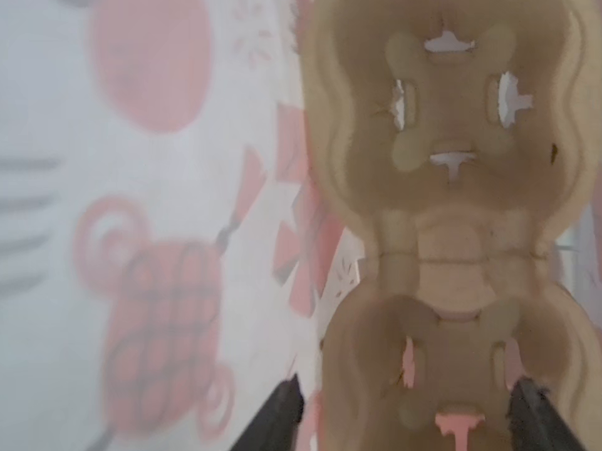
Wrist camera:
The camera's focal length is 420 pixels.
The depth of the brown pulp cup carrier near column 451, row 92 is 112 mm.
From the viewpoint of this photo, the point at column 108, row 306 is 83 mm away.
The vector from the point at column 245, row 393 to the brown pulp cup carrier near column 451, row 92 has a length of 92 mm.
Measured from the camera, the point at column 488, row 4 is 94 mm away.
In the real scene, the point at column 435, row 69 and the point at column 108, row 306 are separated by 93 mm, point to point.
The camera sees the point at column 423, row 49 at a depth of 113 mm.
